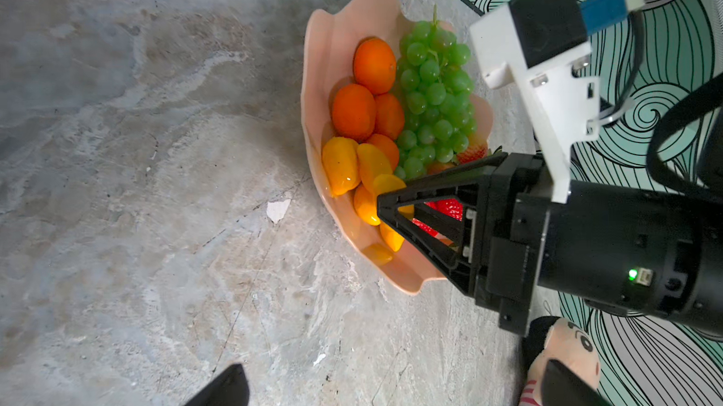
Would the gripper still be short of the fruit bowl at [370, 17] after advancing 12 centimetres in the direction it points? Yes.
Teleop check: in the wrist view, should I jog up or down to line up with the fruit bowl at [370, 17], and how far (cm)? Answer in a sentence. The vertical component of the fruit bowl at [370, 17]'s offset from the gripper axis, in the wrist image, is 10.0 centimetres up.
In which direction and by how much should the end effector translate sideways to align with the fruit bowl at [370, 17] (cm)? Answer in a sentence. The side-to-side move that centers the gripper on the fruit bowl at [370, 17] is 1.8 centimetres to the left.
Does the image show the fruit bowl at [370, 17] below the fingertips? No.
